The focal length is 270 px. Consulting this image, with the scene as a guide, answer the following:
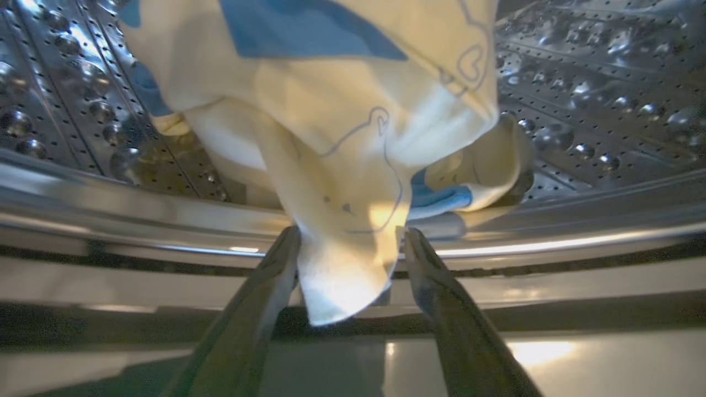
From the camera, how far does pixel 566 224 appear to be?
0.109m

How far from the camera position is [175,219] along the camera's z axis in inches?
4.06

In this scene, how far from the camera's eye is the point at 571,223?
108 millimetres

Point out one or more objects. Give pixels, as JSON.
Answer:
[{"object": "clothes", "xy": [341, 126]}]

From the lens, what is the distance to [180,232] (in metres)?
0.103
